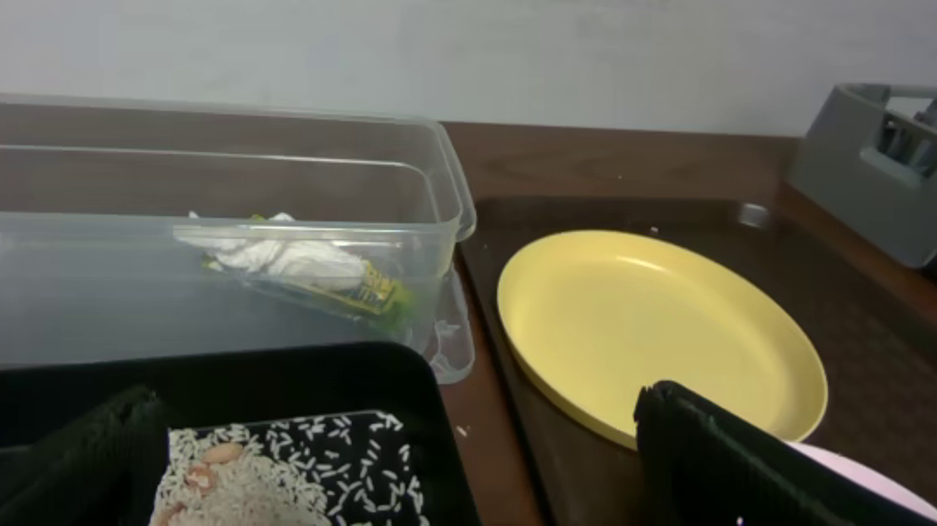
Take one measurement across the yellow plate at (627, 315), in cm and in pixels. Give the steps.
Real size ≈ 17.5 cm
Edges: (511, 343), (800, 331)
Size in the image = √((800 - 511)² + (343 - 331)²) = 289 px
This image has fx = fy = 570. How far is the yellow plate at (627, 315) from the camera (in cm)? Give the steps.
Depth = focal length · real size / size in the image = 570 · 17.5 / 289 = 34.5 cm
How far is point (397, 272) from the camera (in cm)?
26.9
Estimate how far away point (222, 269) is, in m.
0.257
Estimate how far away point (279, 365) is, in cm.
26.1
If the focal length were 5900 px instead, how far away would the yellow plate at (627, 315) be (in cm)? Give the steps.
Depth = focal length · real size / size in the image = 5900 · 17.5 / 289 = 357.3 cm
